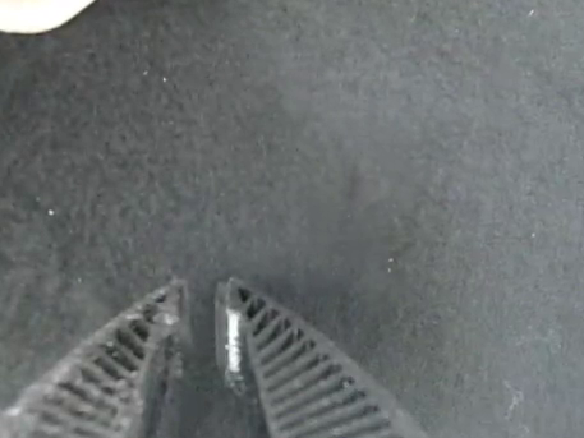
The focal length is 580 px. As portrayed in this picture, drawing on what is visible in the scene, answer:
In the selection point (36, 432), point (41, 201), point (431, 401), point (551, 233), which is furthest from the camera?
point (551, 233)

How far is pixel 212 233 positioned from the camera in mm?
156

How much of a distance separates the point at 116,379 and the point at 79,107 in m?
0.077

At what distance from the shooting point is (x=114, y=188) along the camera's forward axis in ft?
0.480

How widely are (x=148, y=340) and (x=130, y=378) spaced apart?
1.2 centimetres

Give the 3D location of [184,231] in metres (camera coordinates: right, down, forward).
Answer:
(-0.029, 0.003, 0.153)

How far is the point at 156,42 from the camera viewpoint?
0.517ft

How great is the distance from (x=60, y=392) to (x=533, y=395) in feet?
0.513

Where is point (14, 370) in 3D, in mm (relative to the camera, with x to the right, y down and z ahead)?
(-64, 35, 130)

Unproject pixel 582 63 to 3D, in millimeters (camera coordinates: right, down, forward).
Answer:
(108, -58, 229)

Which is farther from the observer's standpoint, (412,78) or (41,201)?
(412,78)

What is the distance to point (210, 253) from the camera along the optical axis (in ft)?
0.508

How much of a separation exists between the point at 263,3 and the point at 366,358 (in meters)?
0.109

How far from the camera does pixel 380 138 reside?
0.185m

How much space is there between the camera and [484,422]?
0.607 feet

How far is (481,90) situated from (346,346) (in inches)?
3.98

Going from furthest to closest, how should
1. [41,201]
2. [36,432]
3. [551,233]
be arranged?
[551,233] > [41,201] > [36,432]

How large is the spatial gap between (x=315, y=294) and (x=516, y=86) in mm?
109

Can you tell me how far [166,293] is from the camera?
0.125m

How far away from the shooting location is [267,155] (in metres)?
0.167

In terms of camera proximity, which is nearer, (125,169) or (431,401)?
(125,169)

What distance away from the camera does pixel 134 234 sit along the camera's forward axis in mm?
147
